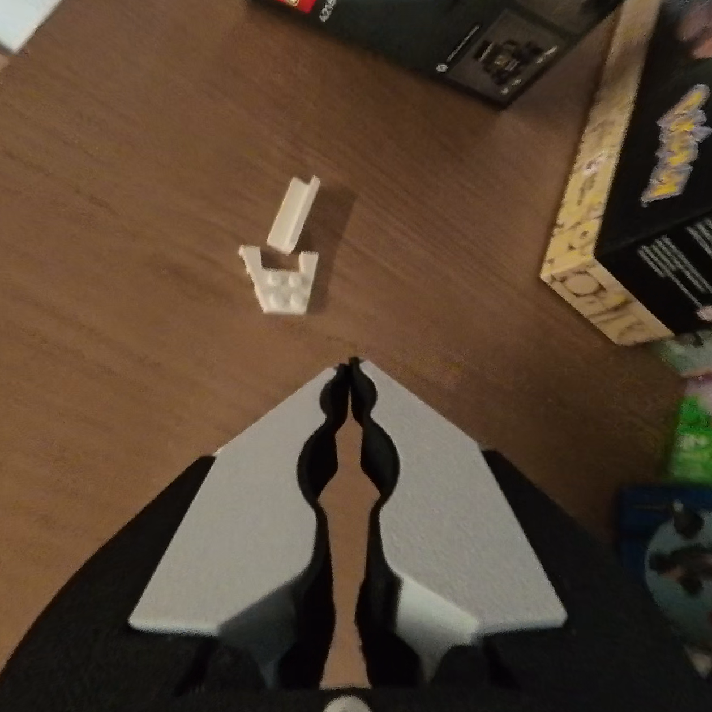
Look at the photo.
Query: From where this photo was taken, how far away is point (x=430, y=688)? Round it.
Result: around 5 cm
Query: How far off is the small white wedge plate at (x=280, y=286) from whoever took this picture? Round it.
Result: around 18 cm
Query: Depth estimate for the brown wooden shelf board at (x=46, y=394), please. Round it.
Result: around 14 cm
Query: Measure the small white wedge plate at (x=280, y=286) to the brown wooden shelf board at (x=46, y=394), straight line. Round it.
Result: around 9 cm
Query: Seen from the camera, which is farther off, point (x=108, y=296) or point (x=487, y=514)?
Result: point (x=108, y=296)
